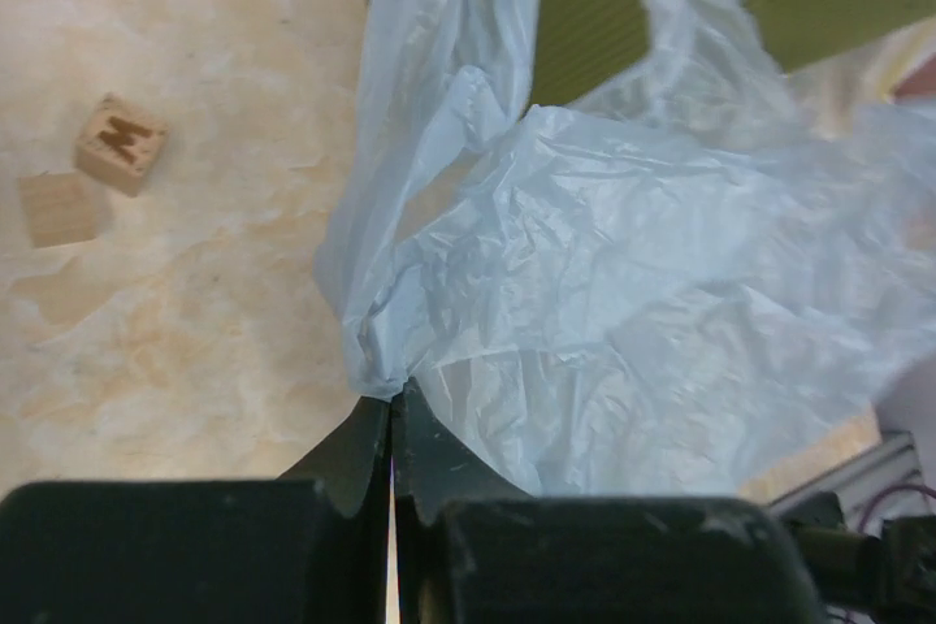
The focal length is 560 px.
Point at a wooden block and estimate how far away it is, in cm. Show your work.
Location: (122, 137)
Edges: (100, 181), (137, 108)
Size in pixels = √((137 - 100)² + (181 - 108)²) = 82 px
True size ≈ 3.8 cm
Distance from the camera = focal length · true size / size in pixels = 560 · 3.8 / 82 = 26.0 cm
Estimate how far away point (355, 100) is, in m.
0.352
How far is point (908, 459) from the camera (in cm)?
65.7
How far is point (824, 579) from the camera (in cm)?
45.0
